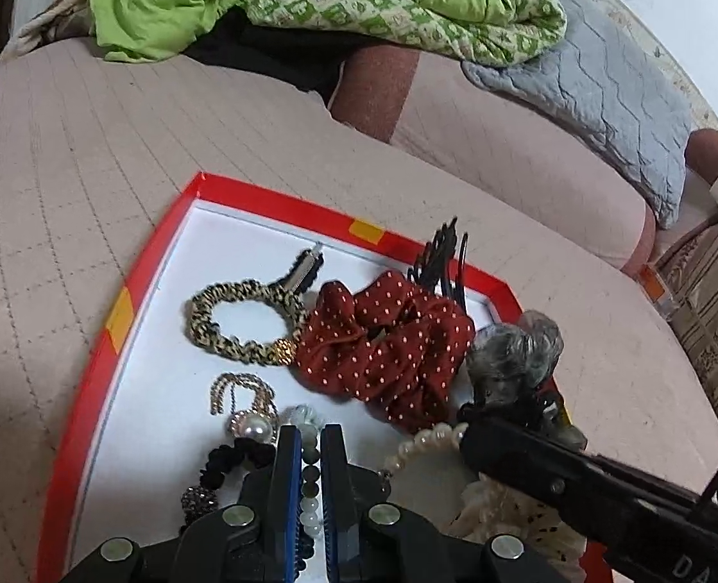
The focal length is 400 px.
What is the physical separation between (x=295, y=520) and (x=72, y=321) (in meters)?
0.15

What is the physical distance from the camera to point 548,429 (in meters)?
0.18

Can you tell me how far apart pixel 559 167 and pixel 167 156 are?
0.67m

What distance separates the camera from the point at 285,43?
0.54 meters

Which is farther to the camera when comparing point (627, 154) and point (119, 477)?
point (627, 154)

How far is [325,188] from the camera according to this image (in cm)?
37.0

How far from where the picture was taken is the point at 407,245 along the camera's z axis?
29.9cm

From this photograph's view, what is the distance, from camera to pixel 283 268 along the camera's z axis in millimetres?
245

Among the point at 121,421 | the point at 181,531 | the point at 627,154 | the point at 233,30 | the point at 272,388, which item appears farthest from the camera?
the point at 627,154

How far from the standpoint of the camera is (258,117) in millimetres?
438

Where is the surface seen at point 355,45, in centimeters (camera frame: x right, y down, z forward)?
(0.7, -41.3, 56.7)

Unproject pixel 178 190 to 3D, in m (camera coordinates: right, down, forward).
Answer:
(-0.132, -0.079, 0.268)

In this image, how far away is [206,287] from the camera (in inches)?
7.61

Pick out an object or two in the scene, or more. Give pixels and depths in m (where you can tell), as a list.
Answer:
- green bead bracelet (310,494)
- red tray (110,330): 0.131 m

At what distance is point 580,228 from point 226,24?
757 mm

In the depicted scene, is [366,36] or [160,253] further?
[366,36]

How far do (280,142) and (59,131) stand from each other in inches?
9.23

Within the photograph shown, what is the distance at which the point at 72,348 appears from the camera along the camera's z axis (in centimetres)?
14.5
